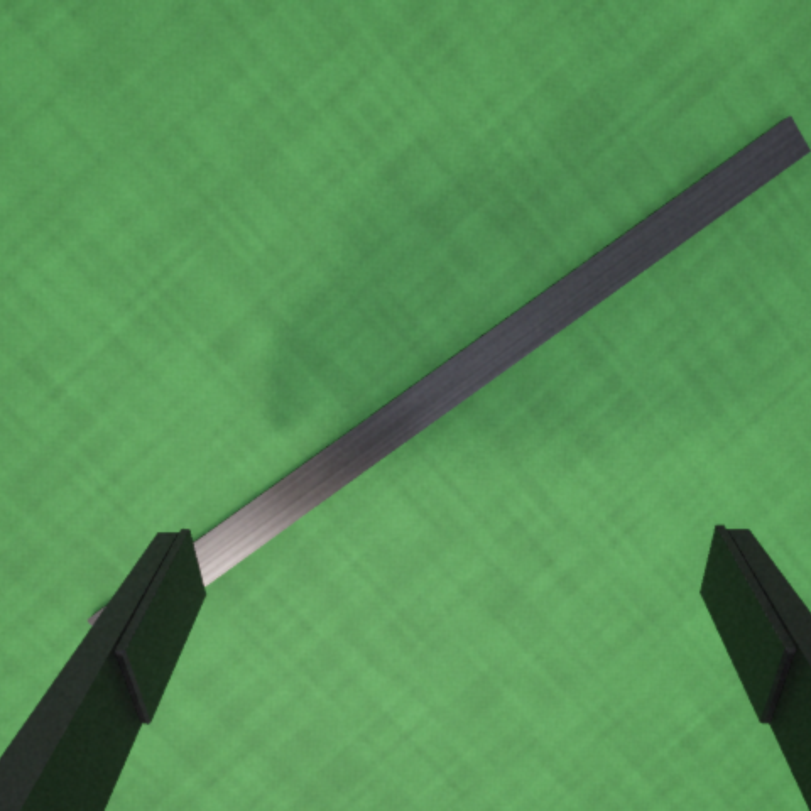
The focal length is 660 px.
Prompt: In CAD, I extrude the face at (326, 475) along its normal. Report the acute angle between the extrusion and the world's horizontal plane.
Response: roughly 90 deg

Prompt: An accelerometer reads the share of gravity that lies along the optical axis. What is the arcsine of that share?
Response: roughly 83 deg

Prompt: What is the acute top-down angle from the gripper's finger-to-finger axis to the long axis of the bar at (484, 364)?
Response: roughly 35 deg

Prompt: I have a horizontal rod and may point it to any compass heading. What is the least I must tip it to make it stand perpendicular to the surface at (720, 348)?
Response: roughly 90 deg

